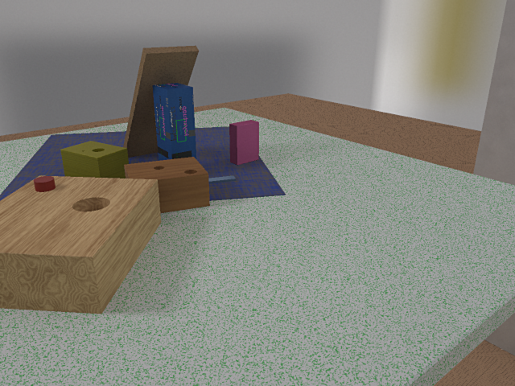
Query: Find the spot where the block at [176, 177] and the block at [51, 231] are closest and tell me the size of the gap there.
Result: 0.8 centimeters.
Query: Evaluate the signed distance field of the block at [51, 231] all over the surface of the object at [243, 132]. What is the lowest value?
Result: 23.2 centimeters.
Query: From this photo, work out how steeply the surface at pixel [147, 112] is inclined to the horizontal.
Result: 53 deg.
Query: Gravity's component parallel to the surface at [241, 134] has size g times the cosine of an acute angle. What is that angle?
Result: 0 deg.
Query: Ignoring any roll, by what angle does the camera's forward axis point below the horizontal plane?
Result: 22 deg.
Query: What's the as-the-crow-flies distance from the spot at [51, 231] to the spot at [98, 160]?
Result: 24.1 centimeters.
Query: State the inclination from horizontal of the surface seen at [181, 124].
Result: 90 deg.
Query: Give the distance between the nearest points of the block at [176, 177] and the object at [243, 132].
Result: 11.4 centimeters.
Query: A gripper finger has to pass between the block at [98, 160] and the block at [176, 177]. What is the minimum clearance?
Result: 4.7 centimeters.
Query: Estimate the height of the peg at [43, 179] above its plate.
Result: 1.1 centimeters.
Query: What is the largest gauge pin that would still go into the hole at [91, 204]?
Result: 3.7 centimeters.
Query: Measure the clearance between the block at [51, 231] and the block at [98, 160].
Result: 9.2 centimeters.
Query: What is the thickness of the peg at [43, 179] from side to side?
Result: 2.1 centimeters.
